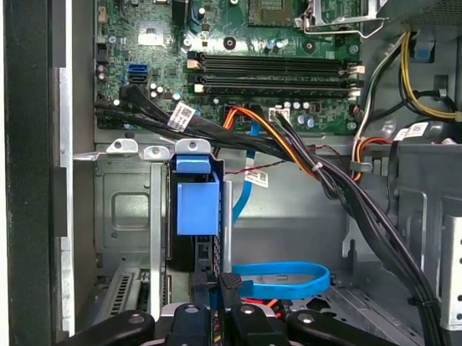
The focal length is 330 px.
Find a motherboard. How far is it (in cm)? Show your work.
Location: (202, 30)
Endpoints: (95, 45), (359, 45)
Span in the image = 359 − 95 = 264 px
True span ≈ 24.4 cm
Depth = focal length × true span ÷ span in the image = 330 × 24.4 ÷ 264 = 30.5 cm
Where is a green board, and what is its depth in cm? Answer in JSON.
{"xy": [142, 35], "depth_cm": 29.7}
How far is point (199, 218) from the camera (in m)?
0.166
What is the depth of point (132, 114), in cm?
24.8
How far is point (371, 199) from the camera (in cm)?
24.2
